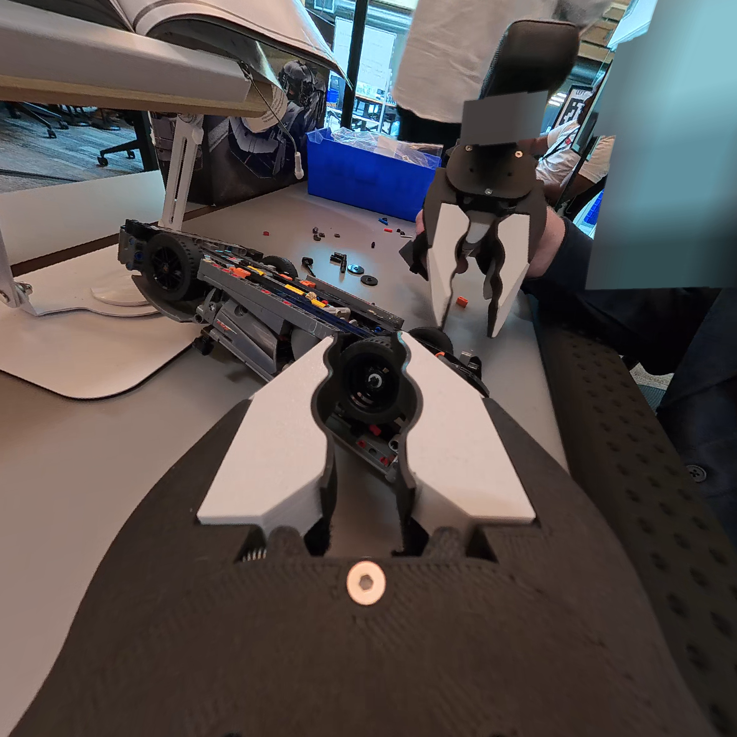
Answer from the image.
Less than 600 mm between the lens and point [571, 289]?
Yes
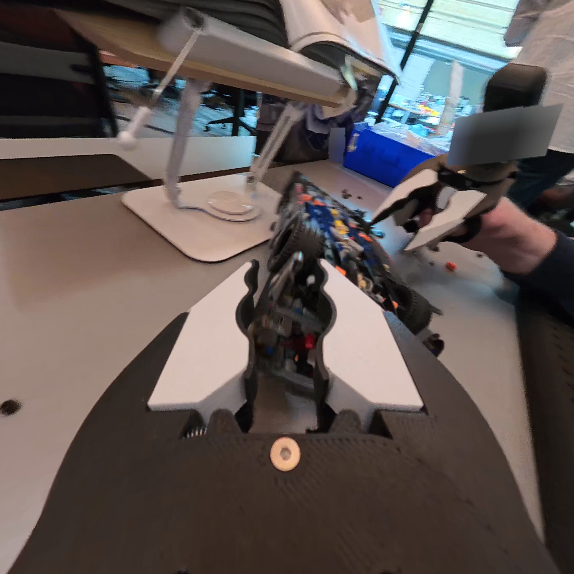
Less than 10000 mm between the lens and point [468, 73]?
Yes
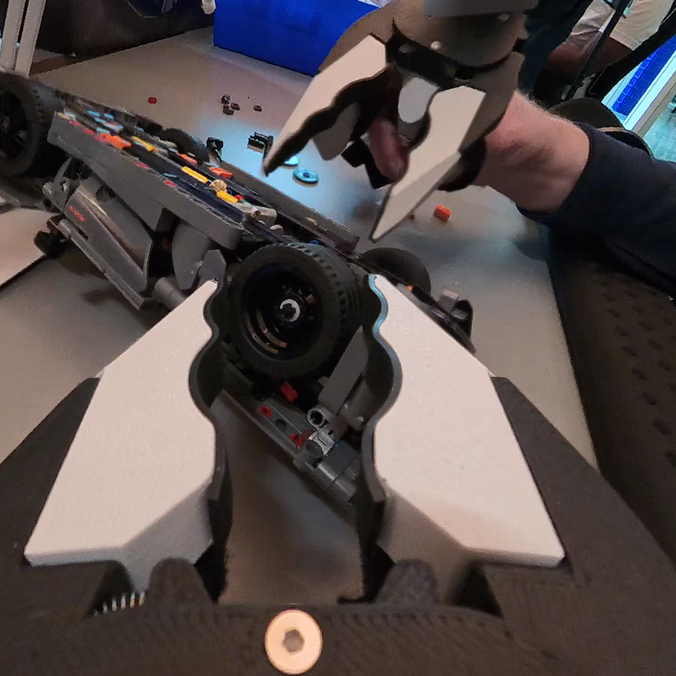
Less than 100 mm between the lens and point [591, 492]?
Yes
